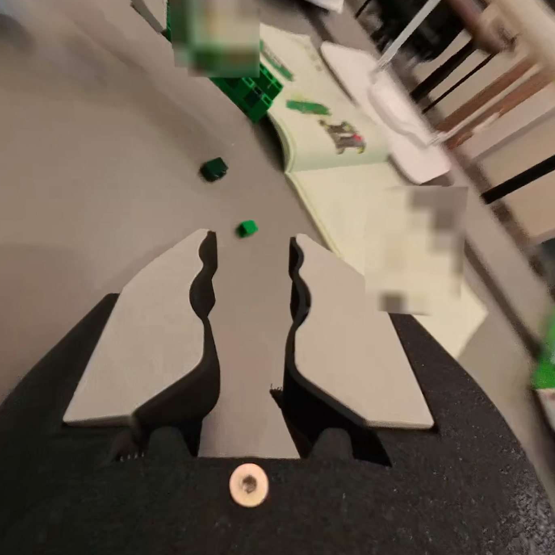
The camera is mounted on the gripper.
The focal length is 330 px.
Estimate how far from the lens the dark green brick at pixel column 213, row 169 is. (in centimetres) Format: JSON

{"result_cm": 20.4}

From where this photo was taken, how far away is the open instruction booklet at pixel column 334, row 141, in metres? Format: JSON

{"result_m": 0.294}

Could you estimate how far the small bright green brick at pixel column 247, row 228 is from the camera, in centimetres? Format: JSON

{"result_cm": 20.2}

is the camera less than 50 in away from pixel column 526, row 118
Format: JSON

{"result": false}

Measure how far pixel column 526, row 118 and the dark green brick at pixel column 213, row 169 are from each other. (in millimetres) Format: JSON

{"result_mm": 3781}

